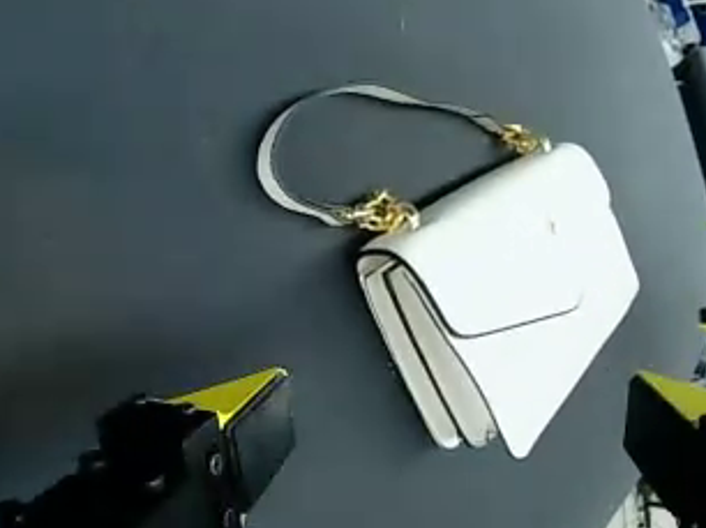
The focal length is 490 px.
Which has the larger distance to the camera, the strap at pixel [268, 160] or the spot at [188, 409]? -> The strap at pixel [268, 160]
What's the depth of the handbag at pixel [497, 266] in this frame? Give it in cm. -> Roughly 25.7 centimetres
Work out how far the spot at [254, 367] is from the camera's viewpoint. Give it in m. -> Roughly 0.231 metres
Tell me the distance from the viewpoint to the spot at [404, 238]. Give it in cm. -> Roughly 24.1 centimetres
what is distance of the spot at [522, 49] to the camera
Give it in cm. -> Roughly 38.5 centimetres
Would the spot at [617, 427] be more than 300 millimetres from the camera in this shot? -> Yep
